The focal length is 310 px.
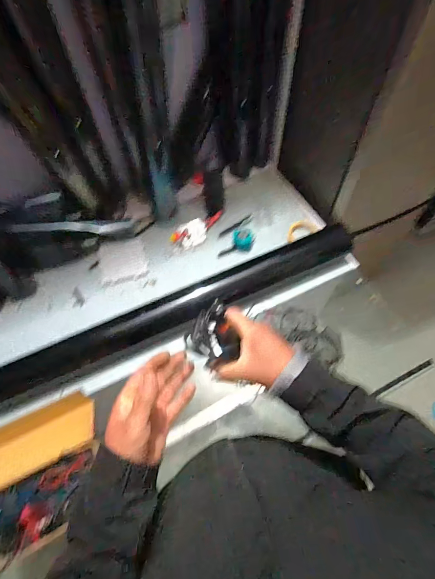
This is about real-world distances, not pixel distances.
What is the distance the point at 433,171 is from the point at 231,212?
0.844 meters

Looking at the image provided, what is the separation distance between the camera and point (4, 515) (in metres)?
0.691

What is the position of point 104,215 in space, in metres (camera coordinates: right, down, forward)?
(-0.371, -0.244, 1.017)

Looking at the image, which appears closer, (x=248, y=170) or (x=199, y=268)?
(x=199, y=268)

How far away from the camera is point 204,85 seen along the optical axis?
92.5 centimetres

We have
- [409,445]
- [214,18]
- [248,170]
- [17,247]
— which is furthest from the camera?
[248,170]

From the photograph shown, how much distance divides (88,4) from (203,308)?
79.6 cm

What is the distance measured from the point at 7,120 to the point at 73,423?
816 mm

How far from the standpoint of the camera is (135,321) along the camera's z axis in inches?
39.19

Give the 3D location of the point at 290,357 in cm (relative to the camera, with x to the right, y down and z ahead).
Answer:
(9.8, 9.2, 41.6)

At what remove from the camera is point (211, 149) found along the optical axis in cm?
102.8

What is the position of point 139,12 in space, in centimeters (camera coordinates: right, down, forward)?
(-16.7, -59.4, 66.2)

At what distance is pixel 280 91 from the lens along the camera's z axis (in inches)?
37.72

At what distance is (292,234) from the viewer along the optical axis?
1.047 m

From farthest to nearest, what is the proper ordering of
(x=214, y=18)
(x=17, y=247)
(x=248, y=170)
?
(x=248, y=170) → (x=17, y=247) → (x=214, y=18)

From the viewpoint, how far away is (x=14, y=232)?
91.1cm

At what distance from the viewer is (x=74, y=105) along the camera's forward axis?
0.805 metres

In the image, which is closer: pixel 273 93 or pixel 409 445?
pixel 409 445

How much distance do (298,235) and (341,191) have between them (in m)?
0.195

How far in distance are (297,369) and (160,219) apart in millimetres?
800

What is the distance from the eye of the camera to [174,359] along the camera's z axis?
44.3 centimetres

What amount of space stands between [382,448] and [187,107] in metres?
0.998
